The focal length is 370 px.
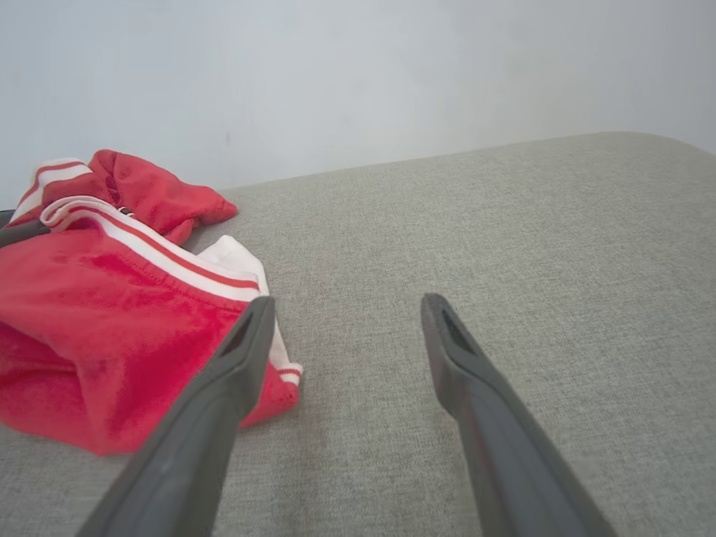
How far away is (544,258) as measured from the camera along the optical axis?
0.21m

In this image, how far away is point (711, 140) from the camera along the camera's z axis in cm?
58.6

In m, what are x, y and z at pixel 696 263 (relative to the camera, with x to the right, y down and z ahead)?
(0.187, -0.003, 0.195)

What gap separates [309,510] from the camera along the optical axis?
0.415ft

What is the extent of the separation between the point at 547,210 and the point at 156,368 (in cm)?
25.0

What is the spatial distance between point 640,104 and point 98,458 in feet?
2.47

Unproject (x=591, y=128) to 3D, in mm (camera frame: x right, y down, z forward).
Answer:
(370, -222, 567)

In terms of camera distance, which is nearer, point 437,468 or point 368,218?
point 437,468

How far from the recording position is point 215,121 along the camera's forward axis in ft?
1.77

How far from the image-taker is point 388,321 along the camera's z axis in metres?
0.19

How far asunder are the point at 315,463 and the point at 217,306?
0.08 metres

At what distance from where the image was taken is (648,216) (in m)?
0.23

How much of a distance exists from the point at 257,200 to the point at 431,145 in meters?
0.35

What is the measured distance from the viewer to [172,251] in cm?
19.0

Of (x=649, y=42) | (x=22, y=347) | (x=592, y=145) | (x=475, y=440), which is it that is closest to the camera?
(x=475, y=440)

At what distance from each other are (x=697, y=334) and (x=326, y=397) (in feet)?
0.56

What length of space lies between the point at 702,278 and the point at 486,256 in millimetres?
110

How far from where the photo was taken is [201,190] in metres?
0.29

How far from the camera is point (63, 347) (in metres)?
0.14

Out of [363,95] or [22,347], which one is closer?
[22,347]

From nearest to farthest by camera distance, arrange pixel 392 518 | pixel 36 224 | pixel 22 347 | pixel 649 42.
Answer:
pixel 392 518 < pixel 22 347 < pixel 36 224 < pixel 649 42

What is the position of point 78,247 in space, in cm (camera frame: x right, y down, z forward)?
(-14.7, -1.1, 18.9)

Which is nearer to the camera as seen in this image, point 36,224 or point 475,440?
point 475,440
